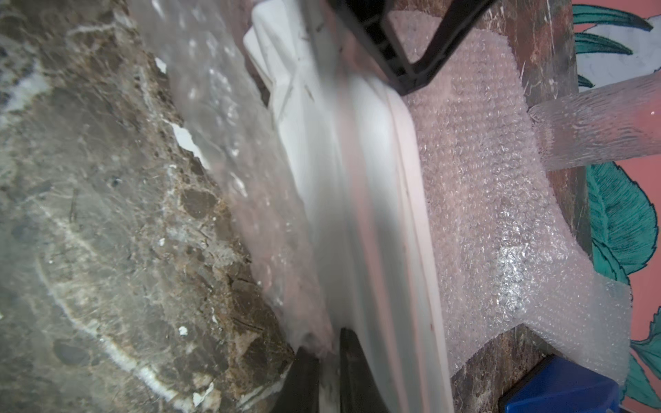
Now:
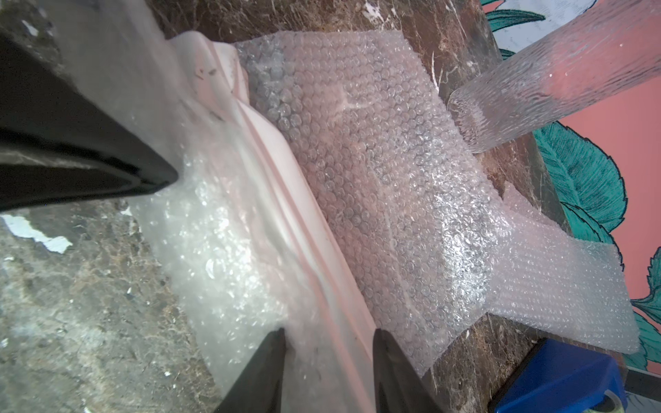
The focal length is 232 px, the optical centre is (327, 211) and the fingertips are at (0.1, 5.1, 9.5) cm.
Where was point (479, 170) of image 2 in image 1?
[549, 192]
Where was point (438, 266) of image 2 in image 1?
[490, 271]
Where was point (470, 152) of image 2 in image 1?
[544, 173]
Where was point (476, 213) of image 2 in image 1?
[538, 232]
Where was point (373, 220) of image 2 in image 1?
[450, 214]
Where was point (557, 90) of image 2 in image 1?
[653, 129]
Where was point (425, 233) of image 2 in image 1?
[486, 238]
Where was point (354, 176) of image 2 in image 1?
[444, 168]
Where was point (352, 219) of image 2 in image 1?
[435, 208]
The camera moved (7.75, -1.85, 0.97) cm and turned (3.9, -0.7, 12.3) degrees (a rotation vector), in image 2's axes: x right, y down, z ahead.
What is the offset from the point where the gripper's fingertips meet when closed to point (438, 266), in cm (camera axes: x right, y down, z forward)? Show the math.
Match in image 1: (490, 271)
Lens distortion: small
With the camera's turn undone = (490, 271) rotated by (-3.9, 0.7, -12.3) degrees = (508, 251)
Disparity in x = 508 - 438 = 70 px
Pixels from centre = 508 - 327 = 181 px
Depth = (focal length * move right - pixels from centre * move ahead) / disparity = (232 * 7.75 - 181 * 0.97) / 70 = (1798 - 175.57) / 70 = 1622.43 / 70 = 23.2 cm
Right of the camera ~ 11.1 cm
Down from the camera ~ 5.1 cm
Offset = (right, down, depth) - fingertips = (11.1, 5.1, 23.2) - (0.1, 5.1, 9.5) = (11.0, 0.0, 13.7) cm
Is that point where the fingertips would close? no
